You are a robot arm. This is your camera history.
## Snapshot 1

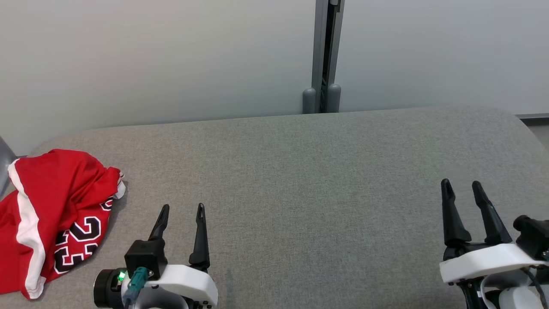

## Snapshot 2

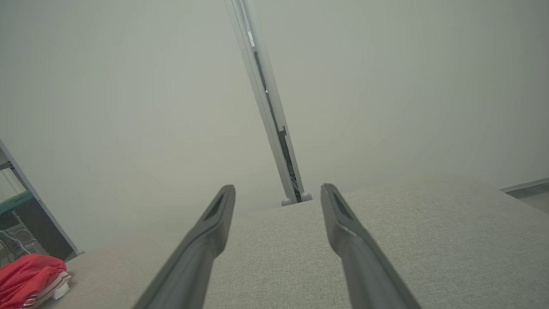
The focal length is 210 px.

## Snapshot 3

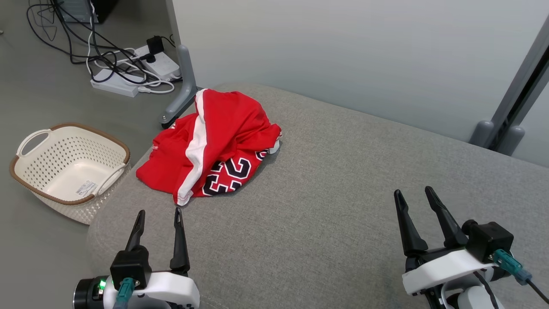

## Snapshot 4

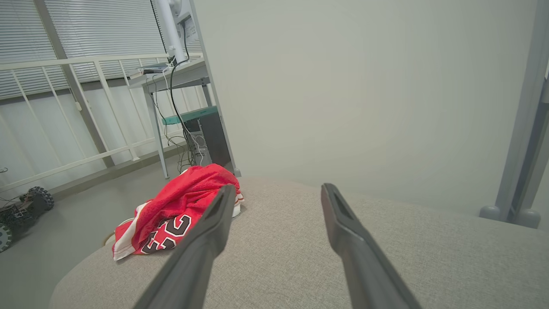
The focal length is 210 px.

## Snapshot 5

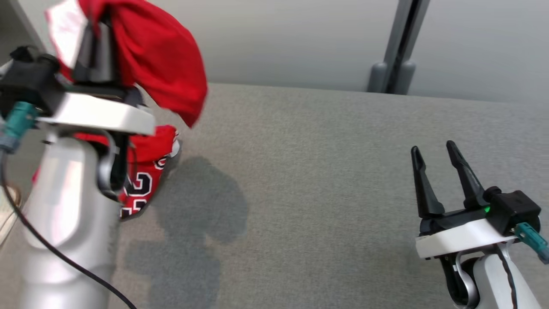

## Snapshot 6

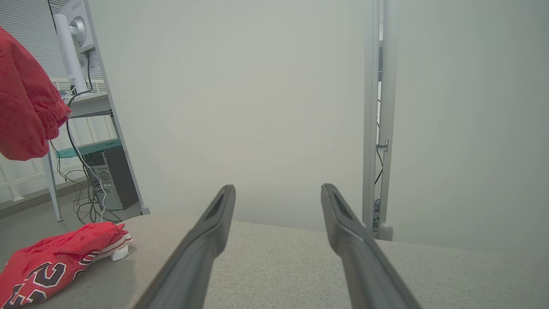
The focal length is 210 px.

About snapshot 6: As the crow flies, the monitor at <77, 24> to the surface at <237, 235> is 143.0 cm.
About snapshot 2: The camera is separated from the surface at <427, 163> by 71.2 cm.
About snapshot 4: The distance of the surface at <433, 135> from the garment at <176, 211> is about 60.0 cm.
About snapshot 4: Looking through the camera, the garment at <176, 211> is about 36.7 cm away.
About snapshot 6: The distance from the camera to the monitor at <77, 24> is 109.9 cm.
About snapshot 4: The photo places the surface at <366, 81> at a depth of 57.6 cm.
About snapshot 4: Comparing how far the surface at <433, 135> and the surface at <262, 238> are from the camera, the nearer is the surface at <262, 238>.
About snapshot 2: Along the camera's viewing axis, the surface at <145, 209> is 79.4 cm out.
